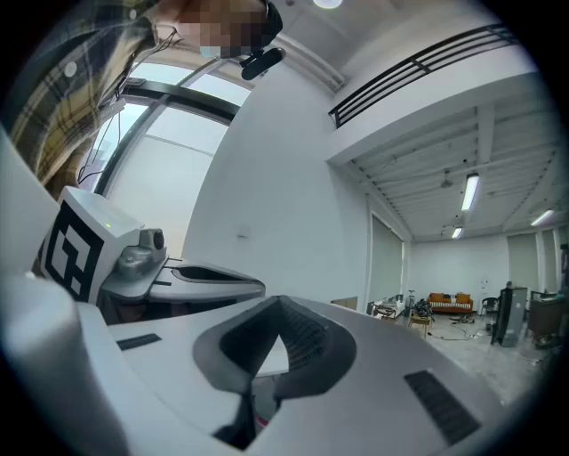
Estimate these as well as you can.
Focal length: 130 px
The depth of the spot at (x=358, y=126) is 4 feet.
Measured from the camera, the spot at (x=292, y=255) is 4 feet away.
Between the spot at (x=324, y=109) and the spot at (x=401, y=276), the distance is 18 feet.
